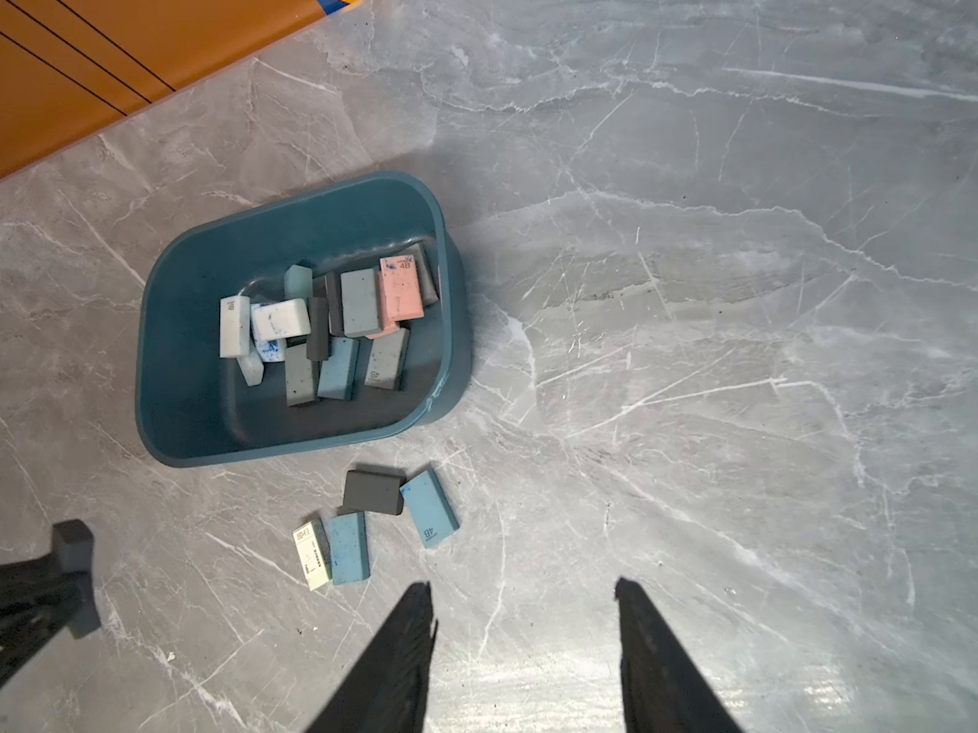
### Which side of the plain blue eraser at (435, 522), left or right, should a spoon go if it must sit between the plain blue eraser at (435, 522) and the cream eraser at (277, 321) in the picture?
left

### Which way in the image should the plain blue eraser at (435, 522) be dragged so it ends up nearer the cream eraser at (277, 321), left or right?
left

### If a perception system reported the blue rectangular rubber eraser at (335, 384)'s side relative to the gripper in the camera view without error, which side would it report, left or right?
left

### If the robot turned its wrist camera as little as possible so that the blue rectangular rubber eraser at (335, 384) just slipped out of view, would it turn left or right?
right

